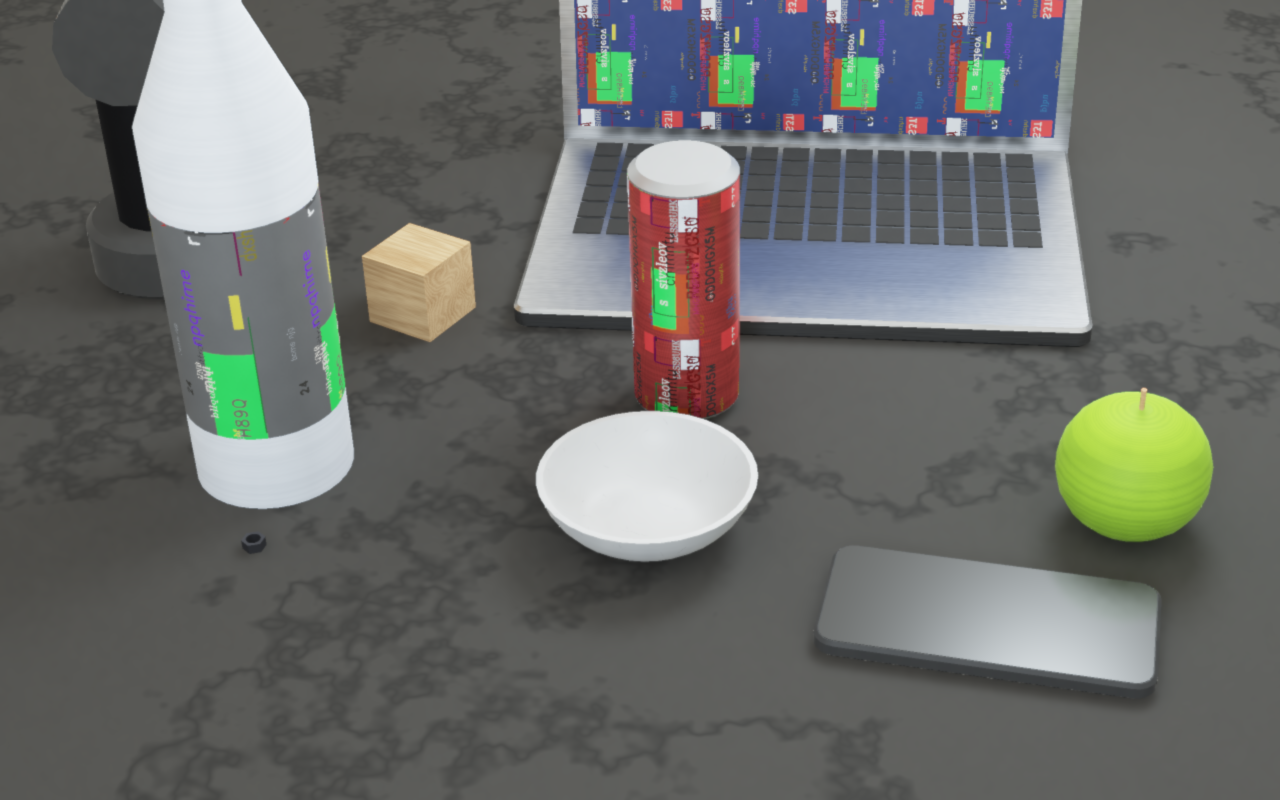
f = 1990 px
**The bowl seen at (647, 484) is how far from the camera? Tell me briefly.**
Looks like 37.1 in.

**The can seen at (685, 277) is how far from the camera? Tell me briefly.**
Roughly 37.0 in.

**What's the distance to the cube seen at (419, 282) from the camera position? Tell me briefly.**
41.0 in, roughly.

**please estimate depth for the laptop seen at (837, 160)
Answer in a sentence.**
The depth is 46.9 in.

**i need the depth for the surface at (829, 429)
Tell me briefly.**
Roughly 38.7 in.

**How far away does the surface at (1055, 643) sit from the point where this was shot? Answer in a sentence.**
Its depth is about 32.9 in.

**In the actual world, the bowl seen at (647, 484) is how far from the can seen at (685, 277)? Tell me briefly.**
About 3.9 in, straight-line.

